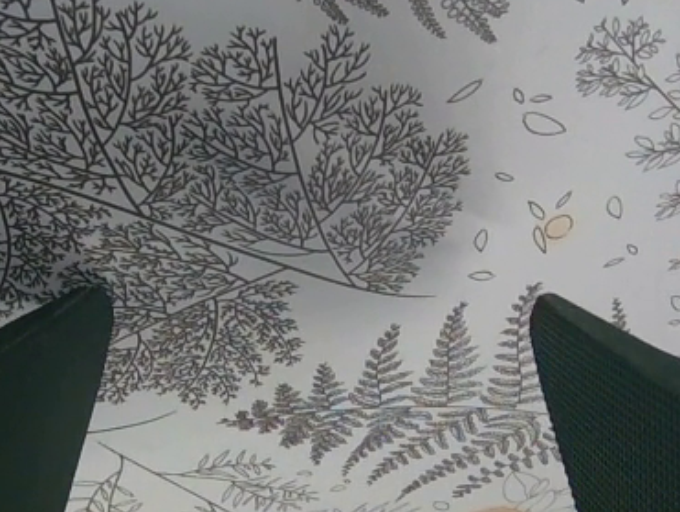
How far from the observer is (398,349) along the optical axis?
7.43 inches

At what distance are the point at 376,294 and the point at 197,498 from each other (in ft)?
0.30

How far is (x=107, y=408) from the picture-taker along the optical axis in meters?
0.18

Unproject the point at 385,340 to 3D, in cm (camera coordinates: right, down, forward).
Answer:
(1.2, 2.1, 18.5)

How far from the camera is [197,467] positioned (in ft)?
0.67

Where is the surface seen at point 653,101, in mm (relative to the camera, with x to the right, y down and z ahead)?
(66, -32, 150)

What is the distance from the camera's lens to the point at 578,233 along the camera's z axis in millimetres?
174

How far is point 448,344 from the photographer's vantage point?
0.19 meters

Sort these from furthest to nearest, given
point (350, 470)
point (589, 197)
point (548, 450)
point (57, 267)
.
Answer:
point (548, 450) > point (350, 470) > point (589, 197) > point (57, 267)

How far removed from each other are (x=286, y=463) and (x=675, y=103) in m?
0.14

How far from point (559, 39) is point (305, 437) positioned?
0.422 ft

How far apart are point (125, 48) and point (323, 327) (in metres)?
0.09

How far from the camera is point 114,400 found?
17.7cm

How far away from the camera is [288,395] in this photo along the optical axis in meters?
0.19

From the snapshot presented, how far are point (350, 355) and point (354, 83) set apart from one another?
0.08m

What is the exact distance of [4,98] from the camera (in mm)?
116

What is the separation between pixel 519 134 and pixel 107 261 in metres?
0.09

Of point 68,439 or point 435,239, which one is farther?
point 435,239

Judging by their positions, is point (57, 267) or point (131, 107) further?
point (57, 267)

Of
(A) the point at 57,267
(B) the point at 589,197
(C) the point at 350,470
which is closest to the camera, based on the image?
(A) the point at 57,267

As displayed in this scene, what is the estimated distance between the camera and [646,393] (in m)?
0.10

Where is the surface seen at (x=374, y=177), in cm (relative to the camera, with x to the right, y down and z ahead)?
(0.7, -1.6, 14.7)

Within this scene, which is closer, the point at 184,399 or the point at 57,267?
the point at 57,267
